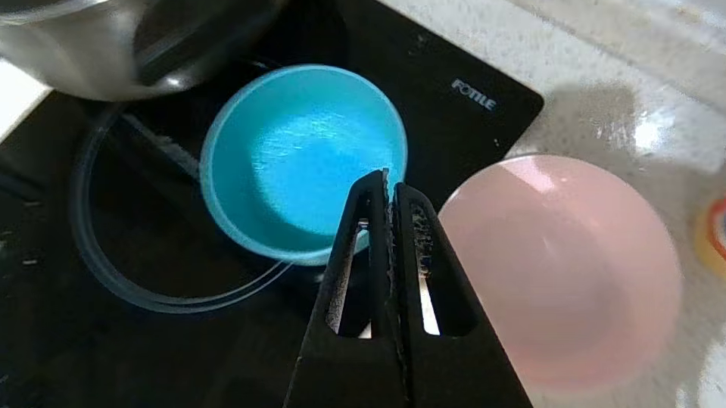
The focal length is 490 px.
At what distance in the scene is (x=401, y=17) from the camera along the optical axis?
0.359m

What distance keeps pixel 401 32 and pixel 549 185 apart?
147mm

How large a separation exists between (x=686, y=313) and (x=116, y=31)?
13.81 inches

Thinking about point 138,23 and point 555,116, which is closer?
point 138,23

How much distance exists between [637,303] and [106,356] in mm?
318

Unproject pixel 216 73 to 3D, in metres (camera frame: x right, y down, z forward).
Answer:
(-0.099, -0.088, 0.327)

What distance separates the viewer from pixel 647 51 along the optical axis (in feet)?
1.113

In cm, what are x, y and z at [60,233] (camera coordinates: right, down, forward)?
(-21.0, 2.0, 33.1)

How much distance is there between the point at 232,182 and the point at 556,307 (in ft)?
0.662

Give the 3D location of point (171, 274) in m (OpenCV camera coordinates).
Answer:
(-0.124, 0.045, 0.311)

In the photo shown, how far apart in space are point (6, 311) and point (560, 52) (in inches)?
16.37

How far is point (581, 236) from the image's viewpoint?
0.993 ft

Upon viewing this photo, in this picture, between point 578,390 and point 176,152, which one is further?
point 176,152

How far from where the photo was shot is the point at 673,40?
33.9 cm

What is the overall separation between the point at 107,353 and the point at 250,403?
0.099m

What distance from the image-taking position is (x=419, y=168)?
318mm

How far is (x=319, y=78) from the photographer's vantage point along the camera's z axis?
288 millimetres

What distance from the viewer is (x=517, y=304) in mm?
291

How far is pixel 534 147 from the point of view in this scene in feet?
1.063

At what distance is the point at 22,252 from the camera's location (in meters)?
0.331
